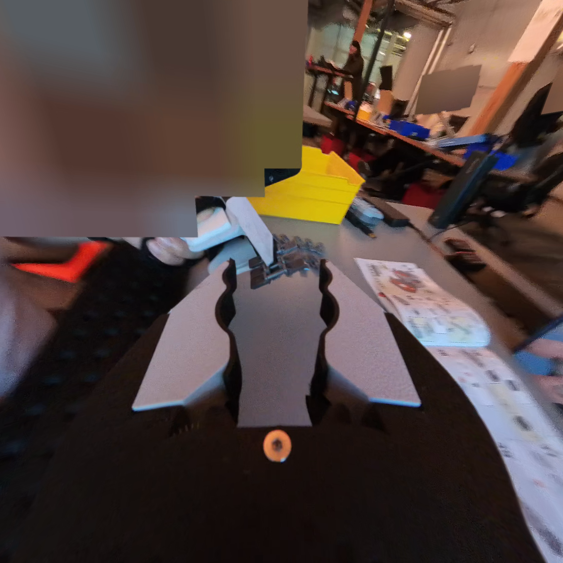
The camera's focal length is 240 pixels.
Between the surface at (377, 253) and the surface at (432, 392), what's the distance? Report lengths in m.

0.436

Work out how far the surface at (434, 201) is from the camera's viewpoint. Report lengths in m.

2.728

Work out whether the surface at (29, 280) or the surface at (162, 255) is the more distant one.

surface at (29, 280)

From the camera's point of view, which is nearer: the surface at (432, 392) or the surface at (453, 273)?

surface at (432, 392)

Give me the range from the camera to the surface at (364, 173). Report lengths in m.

3.205

